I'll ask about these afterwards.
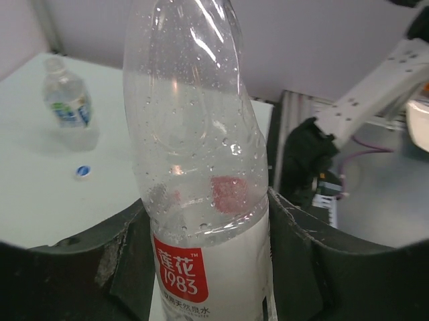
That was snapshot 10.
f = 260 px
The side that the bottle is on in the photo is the left.
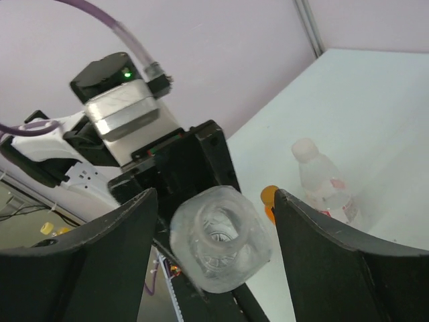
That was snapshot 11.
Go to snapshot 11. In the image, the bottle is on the right.
